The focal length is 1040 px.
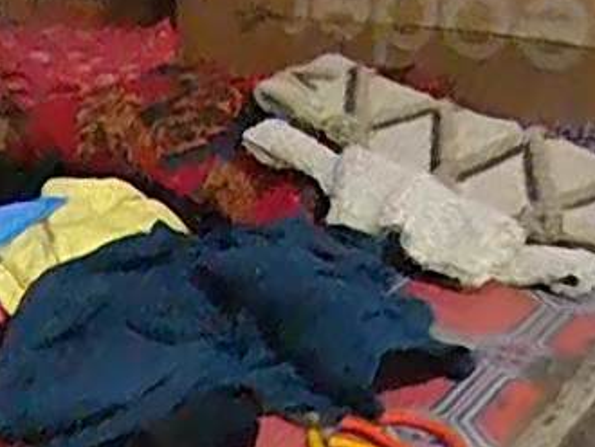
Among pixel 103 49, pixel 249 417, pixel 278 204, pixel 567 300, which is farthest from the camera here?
pixel 103 49

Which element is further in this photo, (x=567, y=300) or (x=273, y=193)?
(x=273, y=193)

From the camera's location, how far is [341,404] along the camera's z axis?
810 millimetres

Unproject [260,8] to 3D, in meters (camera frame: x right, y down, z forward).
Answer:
(-0.061, -0.353, 1.717)

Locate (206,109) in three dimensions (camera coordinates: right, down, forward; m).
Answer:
(-0.113, -0.142, 1.287)

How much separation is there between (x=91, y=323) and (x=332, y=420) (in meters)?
0.237

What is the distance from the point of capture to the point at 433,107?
1258 mm

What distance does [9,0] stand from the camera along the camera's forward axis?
2343 mm

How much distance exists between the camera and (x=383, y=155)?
3.773 feet

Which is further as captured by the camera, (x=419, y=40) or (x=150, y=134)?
(x=419, y=40)

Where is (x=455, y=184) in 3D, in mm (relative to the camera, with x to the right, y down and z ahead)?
(171, -42, 1137)

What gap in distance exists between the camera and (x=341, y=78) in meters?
1.283

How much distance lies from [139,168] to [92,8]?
101.4cm

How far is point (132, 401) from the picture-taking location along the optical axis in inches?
31.89

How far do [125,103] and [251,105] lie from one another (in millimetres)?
169

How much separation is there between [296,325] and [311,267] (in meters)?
0.070

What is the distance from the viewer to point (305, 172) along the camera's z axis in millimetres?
1177

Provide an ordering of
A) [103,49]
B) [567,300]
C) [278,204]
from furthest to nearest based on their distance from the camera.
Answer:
[103,49] → [278,204] → [567,300]

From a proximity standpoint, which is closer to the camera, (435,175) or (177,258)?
(177,258)

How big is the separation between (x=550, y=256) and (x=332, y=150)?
0.868 feet

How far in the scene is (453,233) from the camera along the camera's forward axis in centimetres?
109.4

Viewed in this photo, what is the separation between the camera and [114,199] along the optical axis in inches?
43.66

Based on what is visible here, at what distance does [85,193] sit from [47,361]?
0.947 feet
